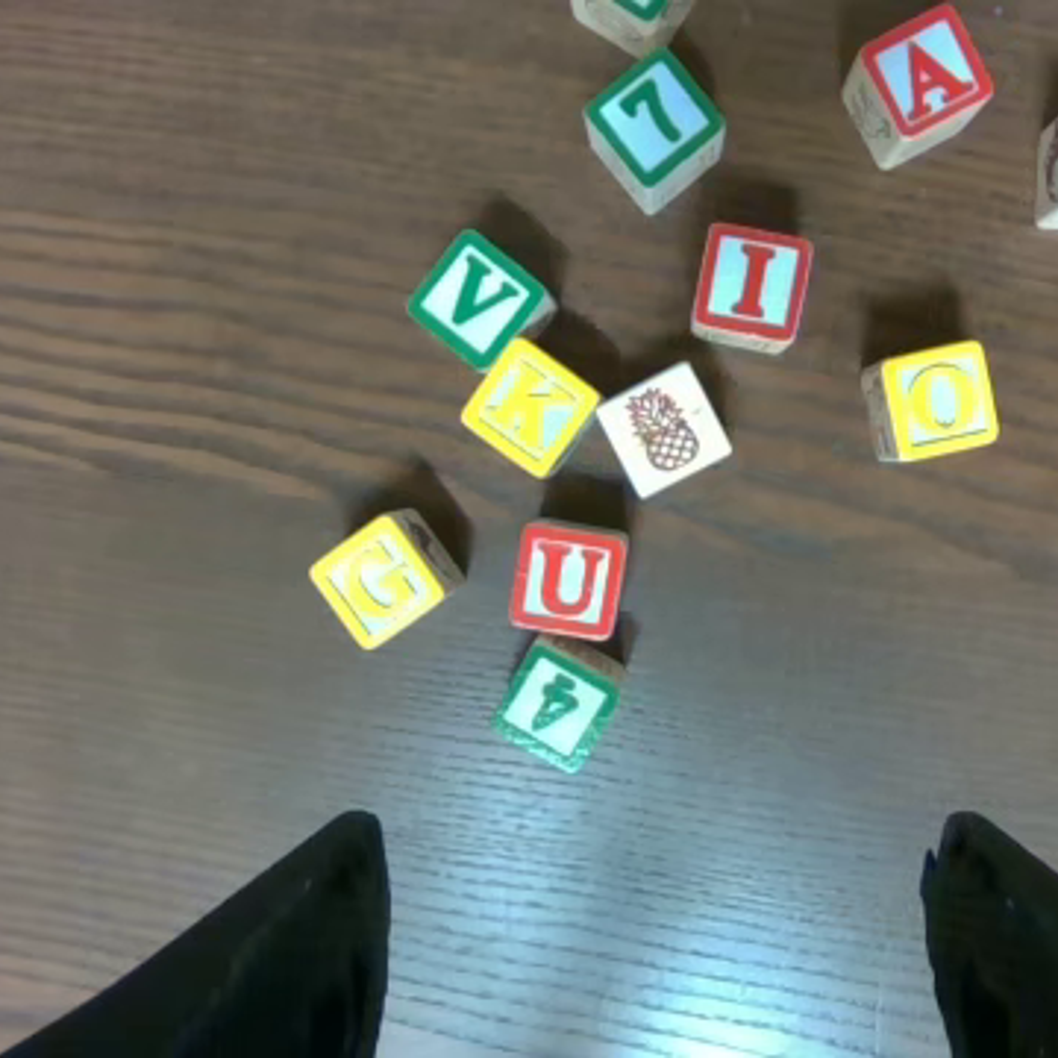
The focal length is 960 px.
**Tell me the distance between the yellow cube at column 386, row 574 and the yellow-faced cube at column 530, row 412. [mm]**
The distance is about 63 millimetres.

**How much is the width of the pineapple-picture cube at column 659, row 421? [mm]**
Somewhere near 30 millimetres.

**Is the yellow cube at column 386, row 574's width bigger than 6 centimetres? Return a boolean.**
False

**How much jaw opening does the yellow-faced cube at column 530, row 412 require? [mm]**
30 millimetres wide.

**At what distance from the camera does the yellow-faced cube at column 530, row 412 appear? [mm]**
Maybe 275 millimetres.

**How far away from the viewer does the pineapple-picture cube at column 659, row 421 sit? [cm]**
Roughly 27.4 centimetres.

